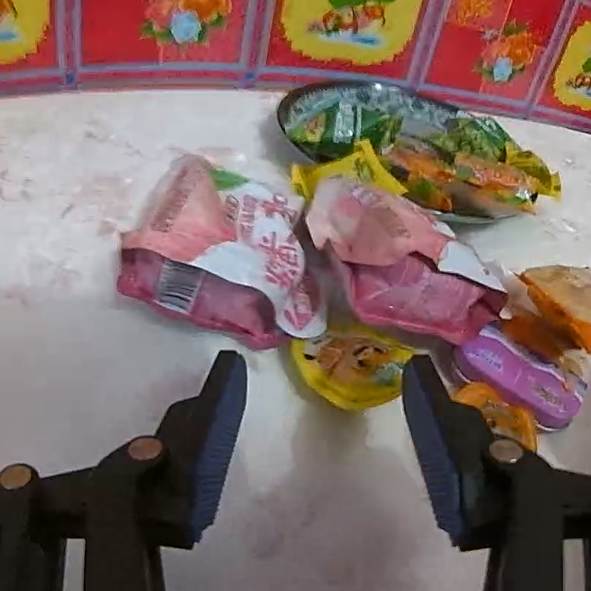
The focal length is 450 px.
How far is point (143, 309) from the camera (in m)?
0.158
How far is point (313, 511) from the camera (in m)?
0.115
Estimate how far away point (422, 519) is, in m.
0.118
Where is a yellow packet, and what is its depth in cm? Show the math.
Position in the image: (361, 166)
Opposite edges: (290, 170), (384, 167)
Size in pixels = √((384 - 290)² + (170 - 167)²) = 94 px
Actual size ≈ 4.3 cm
Distance from the camera = focal length × actual size / size in pixels = 450 × 4.3 / 94 = 20.6 cm
